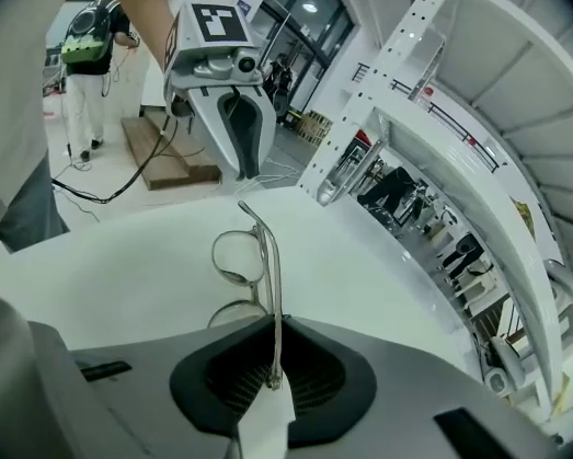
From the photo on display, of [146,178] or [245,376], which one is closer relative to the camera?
[245,376]

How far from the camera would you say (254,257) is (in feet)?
0.55

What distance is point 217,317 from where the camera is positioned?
11.0 cm

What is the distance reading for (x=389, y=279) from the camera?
0.28 metres

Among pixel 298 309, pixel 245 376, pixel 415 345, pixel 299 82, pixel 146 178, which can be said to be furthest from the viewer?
pixel 299 82

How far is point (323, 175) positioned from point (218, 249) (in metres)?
0.30

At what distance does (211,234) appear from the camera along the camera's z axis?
161 millimetres

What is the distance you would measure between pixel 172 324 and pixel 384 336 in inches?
9.04

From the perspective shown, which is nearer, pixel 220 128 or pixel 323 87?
pixel 220 128

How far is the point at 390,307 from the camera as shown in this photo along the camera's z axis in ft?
0.72

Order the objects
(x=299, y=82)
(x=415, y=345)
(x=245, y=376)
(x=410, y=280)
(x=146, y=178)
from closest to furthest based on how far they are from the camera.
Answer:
(x=245, y=376) → (x=415, y=345) → (x=410, y=280) → (x=146, y=178) → (x=299, y=82)

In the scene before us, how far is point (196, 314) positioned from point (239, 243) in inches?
3.31

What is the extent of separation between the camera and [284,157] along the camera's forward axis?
2.15m

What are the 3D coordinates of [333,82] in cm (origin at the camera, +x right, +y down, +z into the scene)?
(149.3, -455.0, 407.2)

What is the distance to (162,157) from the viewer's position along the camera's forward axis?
4.031 ft

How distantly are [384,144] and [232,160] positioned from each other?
0.84m

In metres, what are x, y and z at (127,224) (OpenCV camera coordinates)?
(-0.148, -0.006, 0.118)

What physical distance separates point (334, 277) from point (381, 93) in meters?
0.34

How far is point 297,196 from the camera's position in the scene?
32.2cm

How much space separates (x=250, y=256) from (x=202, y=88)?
0.581ft

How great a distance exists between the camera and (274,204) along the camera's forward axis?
26.1 centimetres

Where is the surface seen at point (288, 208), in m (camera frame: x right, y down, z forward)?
(0.004, -0.034, 0.271)
